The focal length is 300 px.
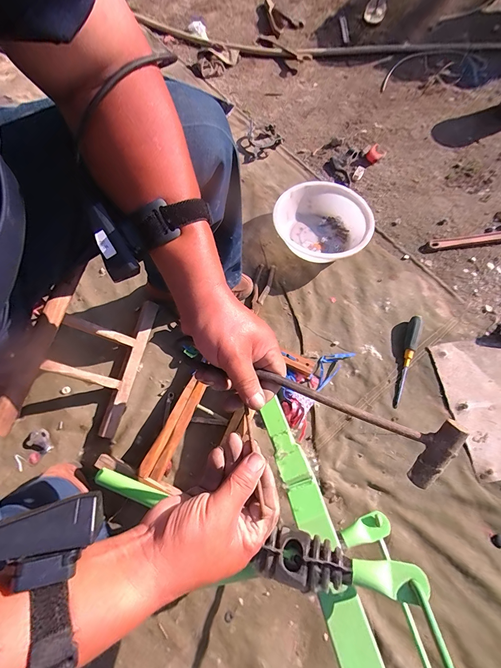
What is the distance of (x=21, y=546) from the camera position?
196 millimetres

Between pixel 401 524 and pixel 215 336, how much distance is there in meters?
0.577

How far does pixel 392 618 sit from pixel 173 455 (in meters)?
0.493

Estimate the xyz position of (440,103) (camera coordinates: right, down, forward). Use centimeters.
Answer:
(69.0, -83.6, 109.5)

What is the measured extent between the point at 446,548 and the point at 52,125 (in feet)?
2.937

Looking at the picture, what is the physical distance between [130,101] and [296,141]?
39.41 inches

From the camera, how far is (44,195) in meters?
0.361

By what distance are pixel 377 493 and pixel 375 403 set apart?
18.1cm

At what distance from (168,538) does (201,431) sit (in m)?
0.442

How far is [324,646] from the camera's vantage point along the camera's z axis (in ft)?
1.721

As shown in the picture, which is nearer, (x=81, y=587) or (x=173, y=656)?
(x=81, y=587)

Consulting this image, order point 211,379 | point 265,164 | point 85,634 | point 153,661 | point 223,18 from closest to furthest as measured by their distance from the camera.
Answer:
point 85,634 → point 211,379 → point 153,661 → point 265,164 → point 223,18

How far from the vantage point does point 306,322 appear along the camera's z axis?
765 millimetres

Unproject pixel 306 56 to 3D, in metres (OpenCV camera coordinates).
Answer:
(0.240, -1.185, 1.289)

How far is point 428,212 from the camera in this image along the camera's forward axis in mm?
887

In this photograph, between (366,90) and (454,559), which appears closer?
(454,559)

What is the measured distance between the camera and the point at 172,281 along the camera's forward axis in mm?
312

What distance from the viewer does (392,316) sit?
0.760 metres

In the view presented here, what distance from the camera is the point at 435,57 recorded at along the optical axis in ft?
4.081

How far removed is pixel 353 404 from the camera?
2.225 feet

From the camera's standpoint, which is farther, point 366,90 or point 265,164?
point 366,90

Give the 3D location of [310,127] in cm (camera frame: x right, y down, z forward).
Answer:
(22.4, -76.8, 112.3)

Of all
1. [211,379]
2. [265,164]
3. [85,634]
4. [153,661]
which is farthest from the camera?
[265,164]
